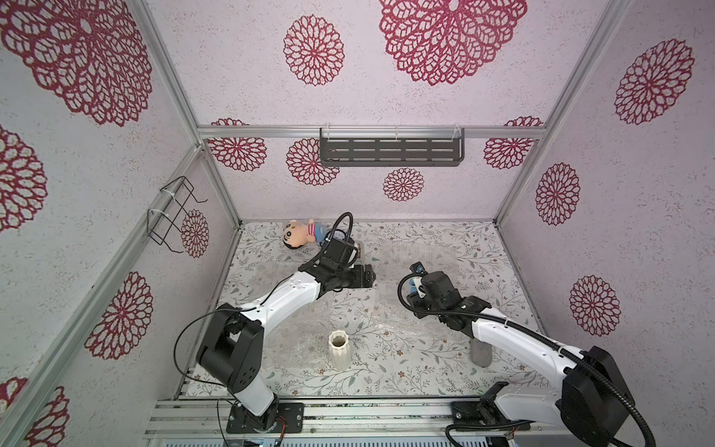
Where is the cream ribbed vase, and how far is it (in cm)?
(340, 356), 72.8 cm
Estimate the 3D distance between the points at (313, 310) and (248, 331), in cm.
53.0
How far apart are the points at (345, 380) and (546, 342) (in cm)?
54.8
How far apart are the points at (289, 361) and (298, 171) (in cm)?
69.2
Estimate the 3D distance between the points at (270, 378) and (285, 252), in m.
0.479
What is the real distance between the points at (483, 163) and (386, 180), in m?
0.379
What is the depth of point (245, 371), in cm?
45.8
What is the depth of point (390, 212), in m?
1.265
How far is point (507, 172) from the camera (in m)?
1.100
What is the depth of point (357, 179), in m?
1.126
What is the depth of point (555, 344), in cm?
47.4
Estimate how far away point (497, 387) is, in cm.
68.5
